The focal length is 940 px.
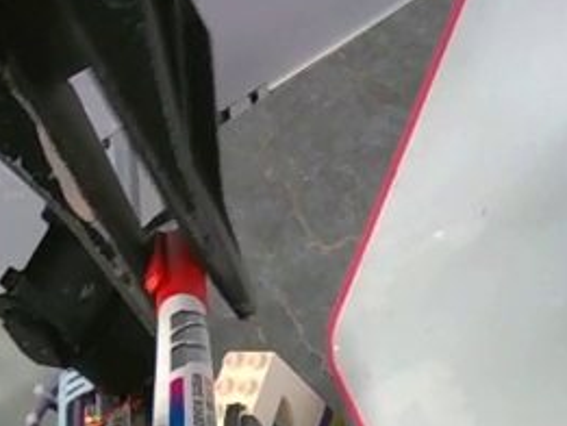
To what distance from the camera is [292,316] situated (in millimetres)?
618

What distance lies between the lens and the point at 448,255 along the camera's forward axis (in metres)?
0.430

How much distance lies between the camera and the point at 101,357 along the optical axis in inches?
23.66

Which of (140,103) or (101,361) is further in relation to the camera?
(101,361)

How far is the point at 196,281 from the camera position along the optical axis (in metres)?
0.196

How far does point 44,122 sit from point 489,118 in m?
0.264

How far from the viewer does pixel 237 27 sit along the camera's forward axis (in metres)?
0.852

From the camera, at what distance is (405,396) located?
45.1cm

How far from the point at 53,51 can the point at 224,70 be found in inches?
27.27

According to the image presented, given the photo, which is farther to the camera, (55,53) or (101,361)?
(101,361)

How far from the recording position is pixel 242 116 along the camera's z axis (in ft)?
2.637

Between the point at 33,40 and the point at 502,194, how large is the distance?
252mm

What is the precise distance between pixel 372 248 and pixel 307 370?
0.368ft

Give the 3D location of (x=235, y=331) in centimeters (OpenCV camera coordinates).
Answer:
(-3.3, 8.1, 63.8)

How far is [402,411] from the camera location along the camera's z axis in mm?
453

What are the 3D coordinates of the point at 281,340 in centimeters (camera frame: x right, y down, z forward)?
(-0.2, 8.3, 60.9)

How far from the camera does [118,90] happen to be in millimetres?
192

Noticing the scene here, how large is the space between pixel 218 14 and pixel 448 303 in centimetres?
48.7

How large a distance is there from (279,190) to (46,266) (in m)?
0.215

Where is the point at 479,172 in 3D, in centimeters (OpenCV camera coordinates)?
(8.3, -1.6, 41.8)
